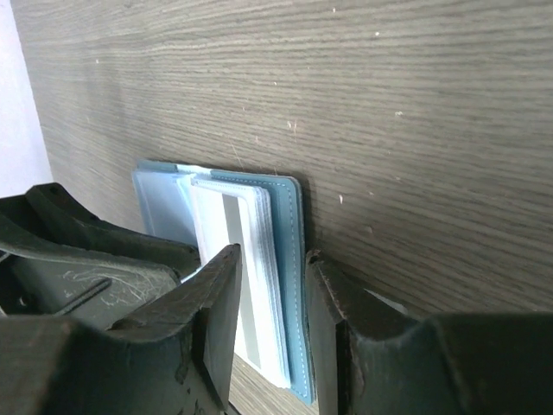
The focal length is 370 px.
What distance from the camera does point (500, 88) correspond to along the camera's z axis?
87mm

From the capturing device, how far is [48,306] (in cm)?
19.3

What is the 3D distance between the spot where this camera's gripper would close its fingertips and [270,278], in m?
0.01

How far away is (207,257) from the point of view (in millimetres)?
195

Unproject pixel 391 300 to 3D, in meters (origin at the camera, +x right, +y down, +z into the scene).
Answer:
(0.039, 0.032, 0.127)

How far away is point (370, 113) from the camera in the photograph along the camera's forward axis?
0.12 meters

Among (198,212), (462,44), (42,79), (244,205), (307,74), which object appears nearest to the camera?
(462,44)

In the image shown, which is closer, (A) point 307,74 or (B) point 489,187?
(B) point 489,187

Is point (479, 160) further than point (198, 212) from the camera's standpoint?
No

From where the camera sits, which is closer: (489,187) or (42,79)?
(489,187)

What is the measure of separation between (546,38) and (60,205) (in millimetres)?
249

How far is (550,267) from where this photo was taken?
8.8 cm

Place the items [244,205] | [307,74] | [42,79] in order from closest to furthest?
[307,74] → [244,205] → [42,79]

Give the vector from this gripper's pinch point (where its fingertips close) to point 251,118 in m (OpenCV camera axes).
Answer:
(-0.009, -0.058, 0.010)

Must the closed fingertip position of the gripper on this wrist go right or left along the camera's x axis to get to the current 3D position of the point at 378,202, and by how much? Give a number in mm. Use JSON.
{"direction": "right", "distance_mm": 35}

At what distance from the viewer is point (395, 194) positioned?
11.6 cm

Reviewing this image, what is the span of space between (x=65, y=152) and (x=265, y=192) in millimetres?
364

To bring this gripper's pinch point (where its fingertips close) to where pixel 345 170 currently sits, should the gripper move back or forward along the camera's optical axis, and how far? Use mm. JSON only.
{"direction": "back", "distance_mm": 21}

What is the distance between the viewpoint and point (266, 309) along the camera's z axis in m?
0.16

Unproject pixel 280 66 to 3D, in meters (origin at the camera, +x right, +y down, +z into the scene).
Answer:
(0.002, -0.052, 0.139)

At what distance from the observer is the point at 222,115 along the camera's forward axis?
0.571 feet

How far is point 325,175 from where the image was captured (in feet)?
0.44

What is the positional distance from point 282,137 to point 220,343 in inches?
3.29

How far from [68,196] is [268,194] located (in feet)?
0.54

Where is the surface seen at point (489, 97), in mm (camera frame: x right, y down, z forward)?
(51, -27, 89)

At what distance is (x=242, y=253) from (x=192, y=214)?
5.4 cm

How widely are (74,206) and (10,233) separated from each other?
0.06 metres
